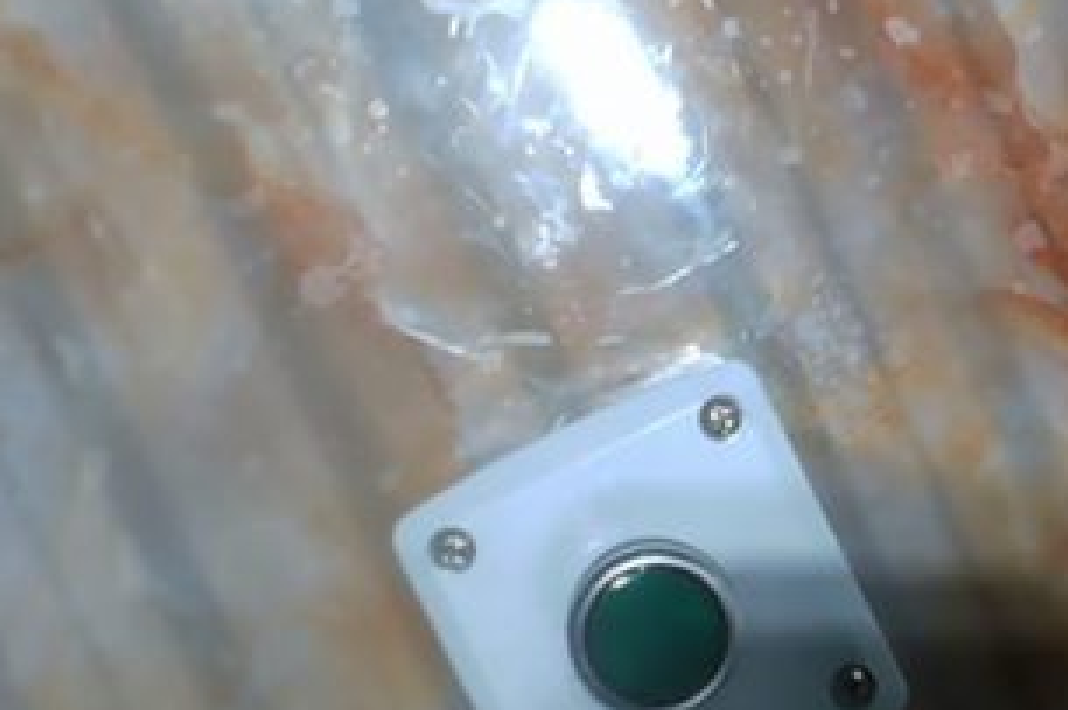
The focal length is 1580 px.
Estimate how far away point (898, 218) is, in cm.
34.8
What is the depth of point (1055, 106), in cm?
34.9
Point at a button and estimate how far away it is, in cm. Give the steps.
Position in the image: (653, 631)
Edge pixels: (576, 633), (730, 633)
Apparent span = 730 - 576 = 154 px
Physical span ≈ 2.6 cm
Distance from the camera = focal length · physical span / apparent span = 1580 · 2.6 / 154 = 26.7 cm
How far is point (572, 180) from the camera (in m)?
0.343
